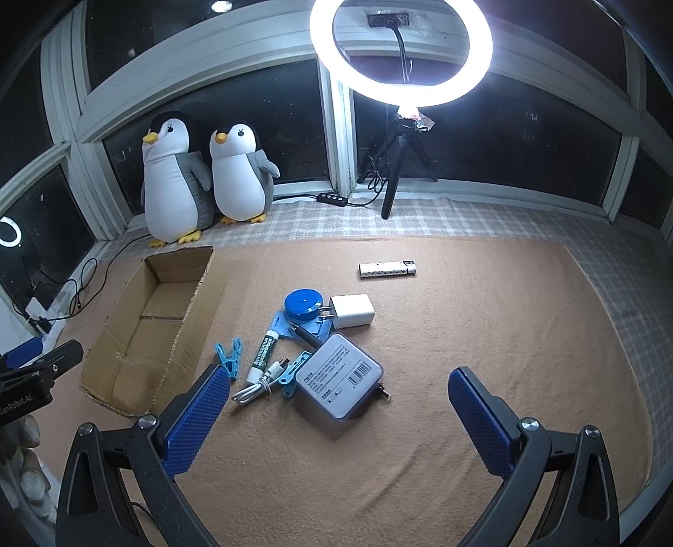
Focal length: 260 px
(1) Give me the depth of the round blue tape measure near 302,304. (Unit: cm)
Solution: Roughly 32.3cm.
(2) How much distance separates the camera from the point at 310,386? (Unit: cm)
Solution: Roughly 23.9cm from the viewpoint.
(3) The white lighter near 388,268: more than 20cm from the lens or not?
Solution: yes
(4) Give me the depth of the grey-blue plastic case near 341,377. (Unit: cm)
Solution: Approximately 23.8cm.
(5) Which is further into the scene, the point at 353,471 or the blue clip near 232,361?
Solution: Farther: the blue clip near 232,361
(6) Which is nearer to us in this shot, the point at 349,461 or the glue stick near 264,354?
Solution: That would be the point at 349,461.
